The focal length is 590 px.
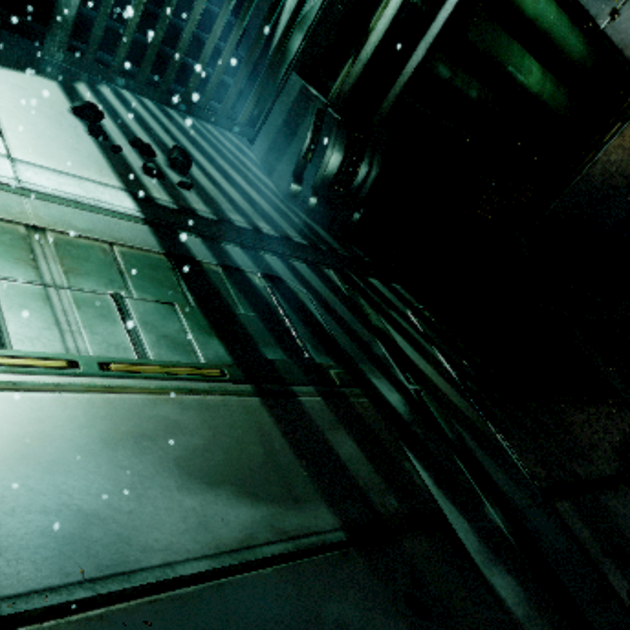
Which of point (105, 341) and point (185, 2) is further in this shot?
point (185, 2)

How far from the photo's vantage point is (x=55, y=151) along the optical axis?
9.49 ft

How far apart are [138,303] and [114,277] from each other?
5.8 inches

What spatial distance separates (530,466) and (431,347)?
3.07ft

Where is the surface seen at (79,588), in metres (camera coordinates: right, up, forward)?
(-0.57, -0.67, 1.36)

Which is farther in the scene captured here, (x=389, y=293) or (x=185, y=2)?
(x=185, y=2)

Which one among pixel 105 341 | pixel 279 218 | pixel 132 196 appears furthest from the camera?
pixel 279 218

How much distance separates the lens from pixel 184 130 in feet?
13.0

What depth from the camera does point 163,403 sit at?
2001mm

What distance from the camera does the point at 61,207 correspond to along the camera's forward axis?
8.44 ft

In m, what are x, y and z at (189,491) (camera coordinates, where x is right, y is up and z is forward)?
(-0.39, -0.55, 1.77)

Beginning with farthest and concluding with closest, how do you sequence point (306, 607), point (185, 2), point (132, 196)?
1. point (185, 2)
2. point (132, 196)
3. point (306, 607)

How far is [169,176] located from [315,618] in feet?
8.15

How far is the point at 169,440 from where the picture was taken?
1886 millimetres

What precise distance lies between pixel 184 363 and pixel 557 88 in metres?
4.73

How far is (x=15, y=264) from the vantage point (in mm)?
2155

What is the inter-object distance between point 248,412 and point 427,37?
294 cm

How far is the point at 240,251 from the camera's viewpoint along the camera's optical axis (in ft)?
10.4

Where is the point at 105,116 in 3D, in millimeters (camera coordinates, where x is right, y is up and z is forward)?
(-1131, 1038, 3462)

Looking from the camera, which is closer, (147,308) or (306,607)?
(306,607)

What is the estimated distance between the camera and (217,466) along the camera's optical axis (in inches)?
75.2

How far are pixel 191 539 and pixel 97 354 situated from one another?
2.45 feet

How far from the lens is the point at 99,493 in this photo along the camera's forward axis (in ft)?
5.24
